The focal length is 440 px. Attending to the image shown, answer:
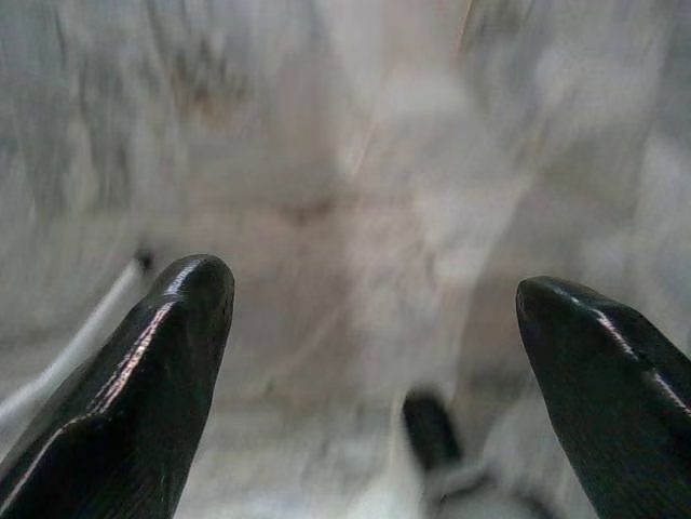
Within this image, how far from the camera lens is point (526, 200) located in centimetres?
65.7

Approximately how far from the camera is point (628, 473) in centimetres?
6.5

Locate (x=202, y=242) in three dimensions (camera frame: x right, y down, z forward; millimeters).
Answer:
(-246, -30, 731)

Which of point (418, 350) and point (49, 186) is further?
point (49, 186)

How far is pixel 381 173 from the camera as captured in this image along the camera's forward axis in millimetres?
695

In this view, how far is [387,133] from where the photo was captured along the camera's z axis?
0.706 metres

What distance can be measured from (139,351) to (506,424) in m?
0.632

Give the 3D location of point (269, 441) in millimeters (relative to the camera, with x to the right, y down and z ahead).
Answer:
(-118, 268, 644)

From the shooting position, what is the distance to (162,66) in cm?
79.5

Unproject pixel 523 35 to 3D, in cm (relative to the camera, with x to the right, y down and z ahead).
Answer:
(28.2, -36.6, 70.3)

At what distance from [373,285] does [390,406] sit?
0.176 metres

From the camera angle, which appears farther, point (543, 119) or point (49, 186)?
point (49, 186)

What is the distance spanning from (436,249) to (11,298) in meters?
0.764

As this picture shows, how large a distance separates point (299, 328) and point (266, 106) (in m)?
0.384

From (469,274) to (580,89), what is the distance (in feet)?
1.128

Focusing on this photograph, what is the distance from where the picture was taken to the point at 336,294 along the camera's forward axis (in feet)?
2.202

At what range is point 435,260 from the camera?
2.162 ft

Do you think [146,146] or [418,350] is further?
[146,146]

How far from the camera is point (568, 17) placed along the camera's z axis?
0.701 metres

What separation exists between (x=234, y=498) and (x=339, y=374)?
0.236 metres

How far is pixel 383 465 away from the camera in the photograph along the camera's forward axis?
0.615 m
